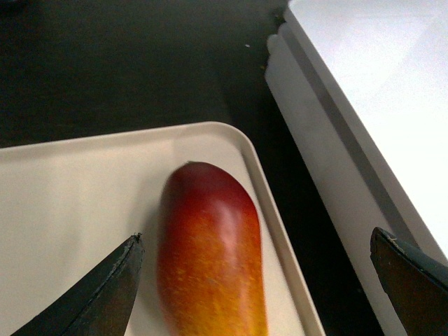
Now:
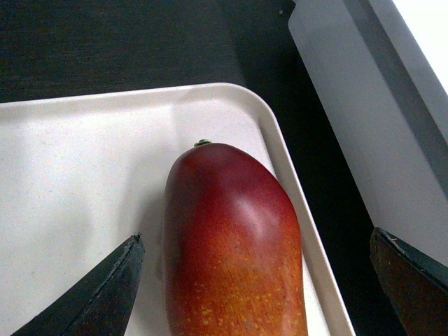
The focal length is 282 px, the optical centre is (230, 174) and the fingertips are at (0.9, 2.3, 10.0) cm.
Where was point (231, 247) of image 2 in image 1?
[200, 228]
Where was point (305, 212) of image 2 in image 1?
[273, 211]
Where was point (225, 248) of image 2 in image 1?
[196, 229]
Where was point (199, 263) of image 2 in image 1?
[177, 239]
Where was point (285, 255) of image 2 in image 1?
[241, 235]
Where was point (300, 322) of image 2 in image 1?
[252, 284]
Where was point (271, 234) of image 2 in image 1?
[232, 221]
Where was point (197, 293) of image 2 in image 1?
[174, 259]
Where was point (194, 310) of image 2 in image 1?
[172, 271]
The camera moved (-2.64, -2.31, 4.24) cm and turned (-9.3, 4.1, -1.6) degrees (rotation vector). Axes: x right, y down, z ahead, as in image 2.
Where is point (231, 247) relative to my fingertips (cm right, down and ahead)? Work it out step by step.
Match in image 1: (200, 228)
Lens distortion: small
Without the rotation = (200, 228) rotated by (9.3, -4.1, 1.6) degrees = (179, 181)
Shift in y = 181 - 247 = -66 px
Pixels from centre = 181 - 174 = 7 px
Depth = (focal length × move down - pixels from centre × move ahead) / shift = (282 × (-2.31) - 7 × 4.24) / (-66) = (-651.42 - 29.68) / (-66) = -681.1 / (-66) = 10.3 cm
Right of the camera = (x - centre x) × depth / focal length = (231 - 230) × 10.3 / 282 = 0.0 cm
Down from the camera = (y - centre y) × depth / focal length = (247 - 174) × 10.3 / 282 = 2.7 cm
Offset = (right, down, depth) - fingertips = (0.0, 2.7, 10.3) - (0.9, 2.3, 10.0) = (-0.9, 0.4, 0.3) cm
Is that point where the fingertips would close? yes
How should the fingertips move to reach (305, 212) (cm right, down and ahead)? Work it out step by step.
Match in image 1: (273, 211)
Lens distortion: small
Without the rotation = (273, 211) rotated by (9.3, -4.1, 1.6) degrees = (252, 166)
Shift in x = 252 - 305 = -53 px
Pixels from centre = 252 - 230 = 22 px
Depth = (focal length × move right - pixels from centre × move ahead) / shift = (282 × (-2.64) - 22 × 4.24) / (-53) = (-744.48 - 93.28) / (-53) = -837.76 / (-53) = 15.8 cm
Right of the camera = (x - centre x) × depth / focal length = (305 - 230) × 15.8 / 282 = 4.2 cm
Down from the camera = (y - centre y) × depth / focal length = (212 - 174) × 15.8 / 282 = 2.1 cm
Offset = (right, down, depth) - fingertips = (4.2, 2.1, 15.8) - (0.9, 2.3, 10.0) = (3.3, -0.2, 5.8) cm
Is that point where the fingertips would close? no
